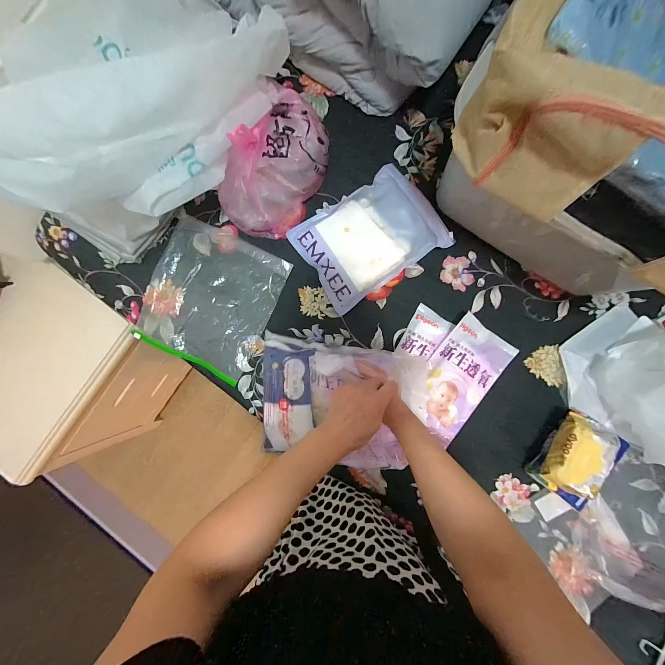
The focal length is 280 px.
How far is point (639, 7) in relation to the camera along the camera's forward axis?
29.0 centimetres

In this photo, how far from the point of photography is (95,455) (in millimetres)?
1052

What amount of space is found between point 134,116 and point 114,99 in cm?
2.4

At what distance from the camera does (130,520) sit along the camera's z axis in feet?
3.565

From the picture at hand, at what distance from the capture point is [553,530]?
0.532m

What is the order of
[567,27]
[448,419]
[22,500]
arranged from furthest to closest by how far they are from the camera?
[22,500] > [448,419] > [567,27]

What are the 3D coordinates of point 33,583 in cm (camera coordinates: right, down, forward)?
(-95.7, 80.4, 89.5)

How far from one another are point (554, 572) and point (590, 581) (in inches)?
2.52

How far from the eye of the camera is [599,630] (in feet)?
1.822

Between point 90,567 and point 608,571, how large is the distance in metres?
1.498

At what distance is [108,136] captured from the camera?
1.096 ft

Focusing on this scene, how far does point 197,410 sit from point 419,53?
4.169ft

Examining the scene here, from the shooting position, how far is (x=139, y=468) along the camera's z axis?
3.665 feet

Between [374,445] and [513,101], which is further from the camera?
[374,445]

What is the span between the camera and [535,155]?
11.38 inches

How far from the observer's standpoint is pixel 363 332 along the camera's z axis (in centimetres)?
58.2

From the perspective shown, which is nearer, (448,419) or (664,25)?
(664,25)

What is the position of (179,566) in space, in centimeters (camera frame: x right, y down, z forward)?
(-13.3, 20.5, 24.4)

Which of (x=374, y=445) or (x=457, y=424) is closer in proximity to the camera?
(x=374, y=445)

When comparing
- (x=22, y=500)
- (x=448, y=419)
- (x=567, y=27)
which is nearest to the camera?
(x=567, y=27)

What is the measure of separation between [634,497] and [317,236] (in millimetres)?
786

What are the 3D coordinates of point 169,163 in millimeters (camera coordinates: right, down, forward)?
(-238, -246, 409)

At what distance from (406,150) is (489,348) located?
0.455 meters
